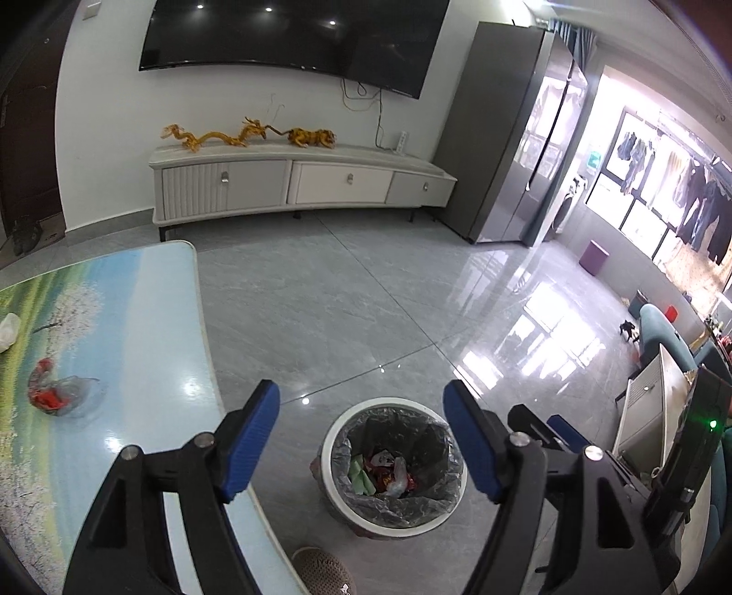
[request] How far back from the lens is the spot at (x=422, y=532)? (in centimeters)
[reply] About 31.1 centimetres
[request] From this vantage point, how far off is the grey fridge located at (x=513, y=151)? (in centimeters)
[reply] About 137.9 centimetres
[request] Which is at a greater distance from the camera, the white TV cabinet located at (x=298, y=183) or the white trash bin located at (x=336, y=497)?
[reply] The white TV cabinet
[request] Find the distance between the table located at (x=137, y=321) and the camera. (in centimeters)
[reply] About 23.4 centimetres
